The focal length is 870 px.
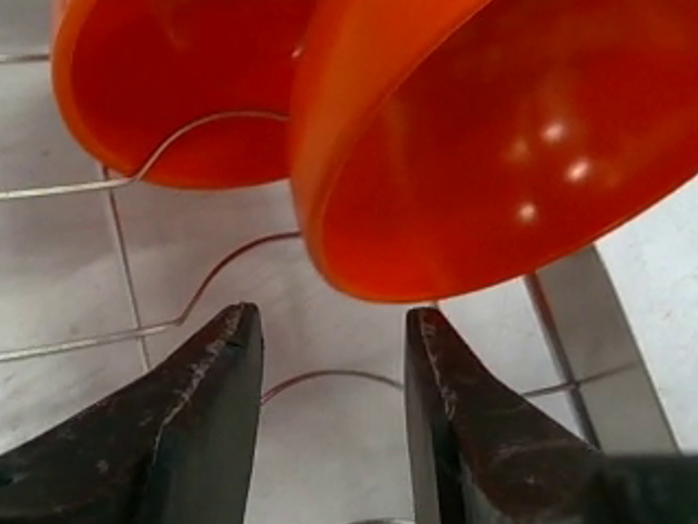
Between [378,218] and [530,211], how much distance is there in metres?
0.038

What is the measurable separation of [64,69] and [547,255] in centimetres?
11.1

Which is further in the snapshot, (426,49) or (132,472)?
(426,49)

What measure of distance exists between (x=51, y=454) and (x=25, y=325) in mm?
167

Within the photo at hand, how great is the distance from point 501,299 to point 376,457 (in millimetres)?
79

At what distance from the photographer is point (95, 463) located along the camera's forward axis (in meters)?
0.081

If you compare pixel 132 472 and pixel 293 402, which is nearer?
pixel 132 472

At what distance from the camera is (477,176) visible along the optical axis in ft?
0.628

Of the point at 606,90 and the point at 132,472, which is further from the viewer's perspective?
the point at 606,90

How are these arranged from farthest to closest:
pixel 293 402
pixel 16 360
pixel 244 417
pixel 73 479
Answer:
pixel 293 402, pixel 16 360, pixel 244 417, pixel 73 479

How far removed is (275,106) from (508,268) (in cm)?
8.6

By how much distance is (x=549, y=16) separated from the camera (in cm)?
17.6

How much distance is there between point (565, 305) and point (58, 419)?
0.469 ft

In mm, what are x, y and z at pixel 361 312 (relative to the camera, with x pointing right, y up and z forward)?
(4, -16, 285)

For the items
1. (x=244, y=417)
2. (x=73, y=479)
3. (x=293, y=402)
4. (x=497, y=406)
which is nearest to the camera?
(x=73, y=479)

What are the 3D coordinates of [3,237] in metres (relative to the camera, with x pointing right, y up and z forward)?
(-0.098, 0.007, 0.245)

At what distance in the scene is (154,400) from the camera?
0.100m

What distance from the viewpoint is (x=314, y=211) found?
13.7 cm

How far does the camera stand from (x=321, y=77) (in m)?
0.132

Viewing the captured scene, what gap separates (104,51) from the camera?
193 mm

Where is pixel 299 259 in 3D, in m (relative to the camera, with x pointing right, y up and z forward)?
(-0.016, 0.001, 0.283)

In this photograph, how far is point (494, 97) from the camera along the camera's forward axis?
18.6cm

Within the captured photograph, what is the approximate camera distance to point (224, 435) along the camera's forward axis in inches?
4.24
